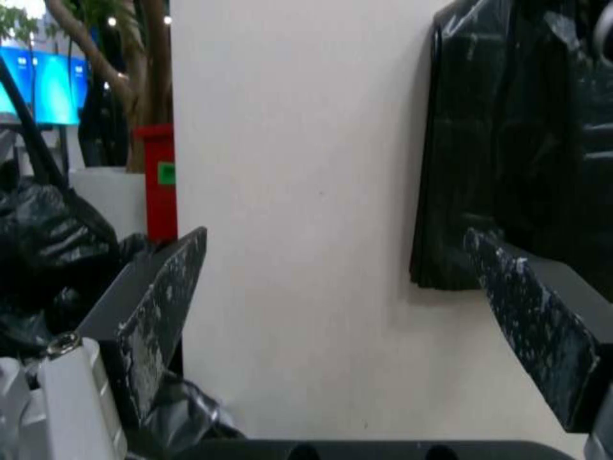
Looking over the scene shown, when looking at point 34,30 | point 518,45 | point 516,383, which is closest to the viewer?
point 518,45

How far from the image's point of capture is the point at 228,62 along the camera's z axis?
53.4 cm

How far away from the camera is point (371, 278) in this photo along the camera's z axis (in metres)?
0.55

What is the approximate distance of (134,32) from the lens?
97.9 cm

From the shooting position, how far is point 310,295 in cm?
56.6

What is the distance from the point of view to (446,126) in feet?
1.45

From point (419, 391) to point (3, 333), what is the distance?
71.7 cm

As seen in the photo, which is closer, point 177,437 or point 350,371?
point 177,437

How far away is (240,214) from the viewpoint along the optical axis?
0.57 metres

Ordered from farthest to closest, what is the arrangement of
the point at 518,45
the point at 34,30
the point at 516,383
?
the point at 34,30
the point at 516,383
the point at 518,45

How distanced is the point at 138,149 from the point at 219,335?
0.55 m

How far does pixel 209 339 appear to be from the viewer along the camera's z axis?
23.89 inches

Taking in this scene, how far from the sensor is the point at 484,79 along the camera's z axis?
0.43 m

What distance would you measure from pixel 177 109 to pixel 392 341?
0.49 metres

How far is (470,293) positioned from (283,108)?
15.47 inches

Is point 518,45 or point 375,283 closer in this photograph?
point 518,45

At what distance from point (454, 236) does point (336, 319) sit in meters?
0.22

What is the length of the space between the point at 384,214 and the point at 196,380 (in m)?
0.44

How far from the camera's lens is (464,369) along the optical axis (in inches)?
21.26

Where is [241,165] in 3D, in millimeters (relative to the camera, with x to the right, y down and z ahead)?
(-119, -89, 553)

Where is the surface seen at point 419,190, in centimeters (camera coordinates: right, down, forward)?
(16.6, -4.7, 47.1)

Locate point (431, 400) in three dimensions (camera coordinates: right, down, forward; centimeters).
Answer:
(21.9, 22.5, 55.6)
